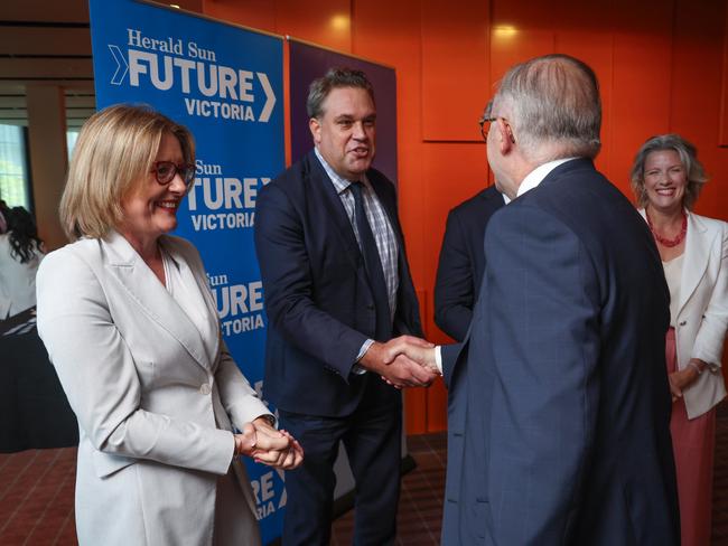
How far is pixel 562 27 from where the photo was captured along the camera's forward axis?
4.38 m

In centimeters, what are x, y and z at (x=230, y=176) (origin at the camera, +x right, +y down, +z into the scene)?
(-58, -42, 274)

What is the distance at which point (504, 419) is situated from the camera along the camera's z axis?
1.21 metres

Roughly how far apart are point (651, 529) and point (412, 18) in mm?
3546

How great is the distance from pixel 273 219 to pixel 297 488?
95 cm

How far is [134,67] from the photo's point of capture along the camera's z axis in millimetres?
2295

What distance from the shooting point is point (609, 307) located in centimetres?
121

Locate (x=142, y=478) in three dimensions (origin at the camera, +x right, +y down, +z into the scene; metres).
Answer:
(-0.49, 0.46, 1.42)

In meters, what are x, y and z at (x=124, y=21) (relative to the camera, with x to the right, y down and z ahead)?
(-0.84, -0.88, 2.24)

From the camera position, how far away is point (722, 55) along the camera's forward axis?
15.6 feet

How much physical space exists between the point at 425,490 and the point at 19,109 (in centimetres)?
1486

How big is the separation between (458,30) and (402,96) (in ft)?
1.90

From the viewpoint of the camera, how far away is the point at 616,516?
1.30 meters

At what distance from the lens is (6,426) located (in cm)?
455

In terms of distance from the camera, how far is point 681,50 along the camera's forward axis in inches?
184

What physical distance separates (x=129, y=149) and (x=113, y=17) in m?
1.03

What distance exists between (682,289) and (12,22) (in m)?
7.25

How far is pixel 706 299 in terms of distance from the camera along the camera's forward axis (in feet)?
8.70

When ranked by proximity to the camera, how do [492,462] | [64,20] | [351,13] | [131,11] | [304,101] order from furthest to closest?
[64,20], [351,13], [304,101], [131,11], [492,462]

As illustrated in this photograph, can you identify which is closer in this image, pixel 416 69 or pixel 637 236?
pixel 637 236

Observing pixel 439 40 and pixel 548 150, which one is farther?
pixel 439 40

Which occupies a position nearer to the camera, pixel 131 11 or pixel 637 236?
pixel 637 236

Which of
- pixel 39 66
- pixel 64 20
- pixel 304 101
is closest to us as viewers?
pixel 304 101
